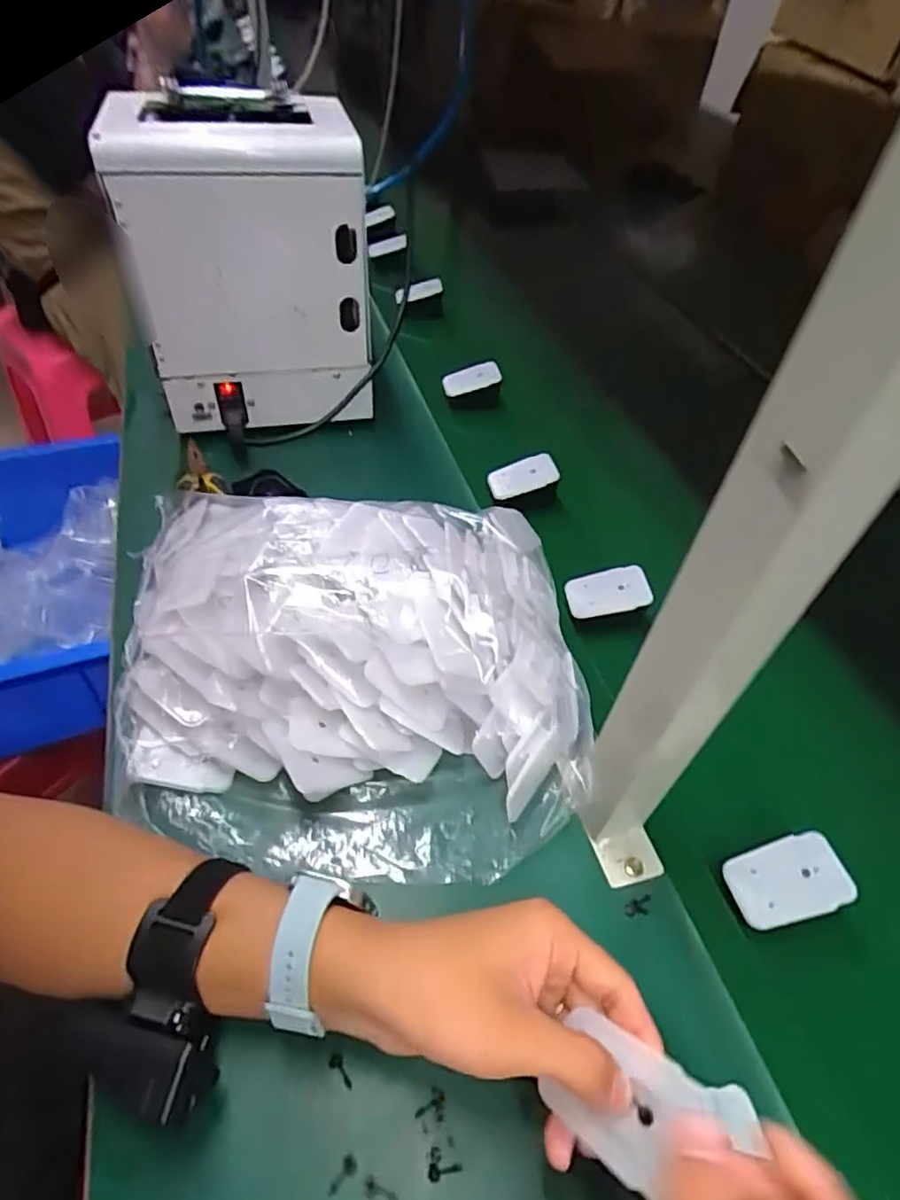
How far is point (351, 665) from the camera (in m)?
0.414
